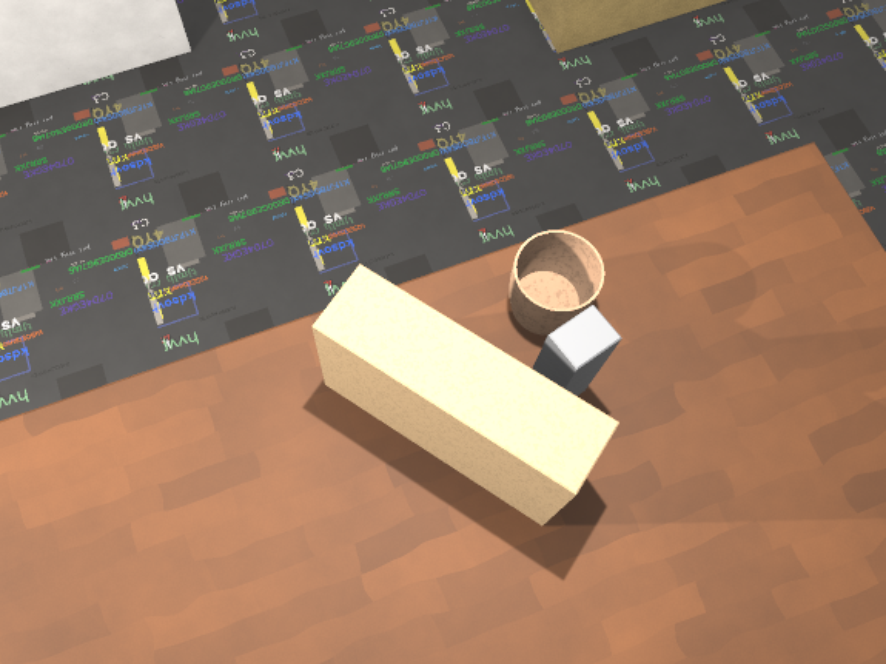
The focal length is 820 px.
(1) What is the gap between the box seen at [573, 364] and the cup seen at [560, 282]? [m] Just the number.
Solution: 0.012
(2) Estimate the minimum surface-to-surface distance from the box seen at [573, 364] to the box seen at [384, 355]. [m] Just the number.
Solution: 0.013
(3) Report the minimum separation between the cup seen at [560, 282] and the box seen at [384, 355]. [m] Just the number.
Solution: 0.047
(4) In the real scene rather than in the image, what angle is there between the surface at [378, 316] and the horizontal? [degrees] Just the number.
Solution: 0
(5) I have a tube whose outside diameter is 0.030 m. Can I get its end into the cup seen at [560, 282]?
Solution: yes
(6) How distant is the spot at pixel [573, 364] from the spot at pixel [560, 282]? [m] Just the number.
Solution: 0.106
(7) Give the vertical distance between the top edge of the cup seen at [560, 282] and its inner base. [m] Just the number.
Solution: 0.039
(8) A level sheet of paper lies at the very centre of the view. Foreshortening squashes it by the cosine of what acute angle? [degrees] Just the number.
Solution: 23
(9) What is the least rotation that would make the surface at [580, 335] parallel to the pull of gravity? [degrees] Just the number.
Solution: 90
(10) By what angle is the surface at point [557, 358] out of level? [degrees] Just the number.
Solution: 89
